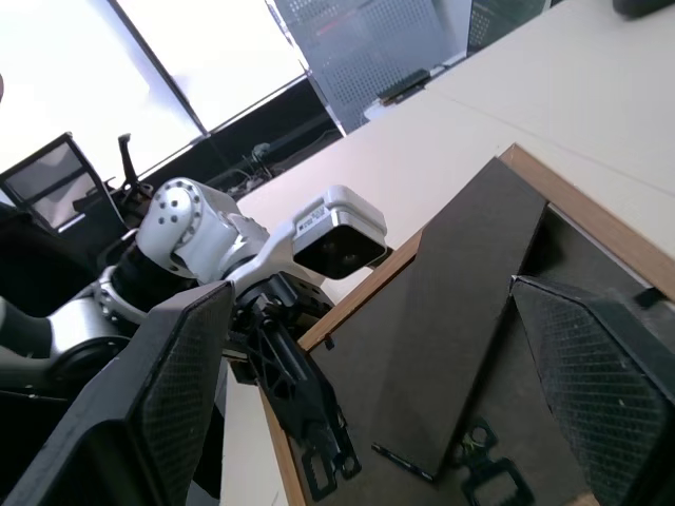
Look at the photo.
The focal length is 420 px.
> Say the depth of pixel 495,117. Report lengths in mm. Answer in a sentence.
Pixel 495,117 has a depth from the camera of 535 mm.
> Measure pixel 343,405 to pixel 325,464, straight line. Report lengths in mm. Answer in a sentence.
The actual distance between pixel 343,405 and pixel 325,464 is close to 26 mm.
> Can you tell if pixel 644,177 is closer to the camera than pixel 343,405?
no
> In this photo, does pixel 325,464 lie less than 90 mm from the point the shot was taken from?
no
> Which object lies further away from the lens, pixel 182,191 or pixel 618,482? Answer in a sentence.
Between pixel 182,191 and pixel 618,482, the more distant from the lens is pixel 182,191.
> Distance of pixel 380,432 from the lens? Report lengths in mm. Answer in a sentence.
Seen from the camera, pixel 380,432 lies at a depth of 170 mm.
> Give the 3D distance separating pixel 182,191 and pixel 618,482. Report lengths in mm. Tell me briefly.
Straight-line distance, pixel 182,191 to pixel 618,482: 280 mm.
